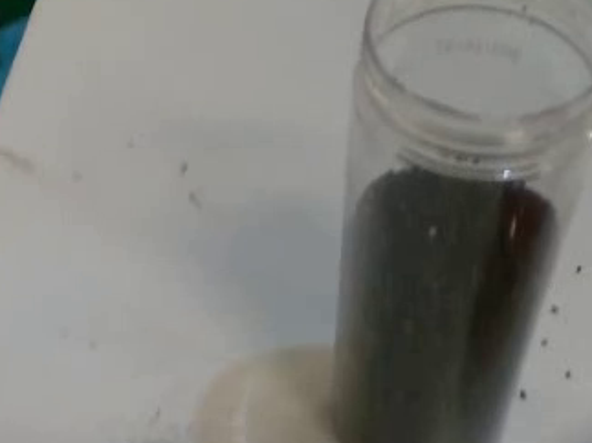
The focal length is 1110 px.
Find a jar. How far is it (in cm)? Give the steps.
Position in the image: (482, 72)
Edges: (346, 198), (560, 241)
Size in the image = √((560 - 346)² + (241 - 198)²) = 218 px
True size ≈ 6.1 cm
Depth = focal length × true size / size in the image = 1110 × 6.1 / 218 = 31.1 cm
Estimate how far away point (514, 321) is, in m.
0.328
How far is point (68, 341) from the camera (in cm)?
43.6
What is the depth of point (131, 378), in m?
0.427
